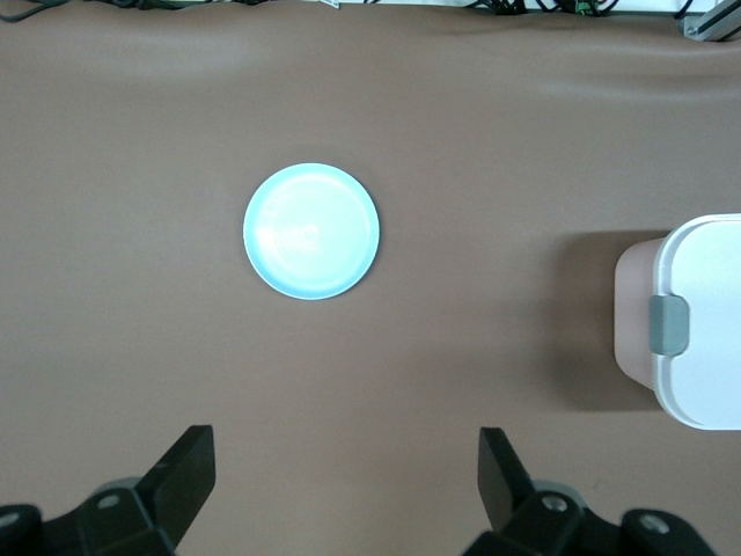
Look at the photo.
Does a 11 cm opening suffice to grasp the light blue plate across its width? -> No
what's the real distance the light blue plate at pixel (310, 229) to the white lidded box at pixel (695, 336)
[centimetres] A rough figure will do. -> roughly 48 cm
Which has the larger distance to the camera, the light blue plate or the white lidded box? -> The more distant is the light blue plate.
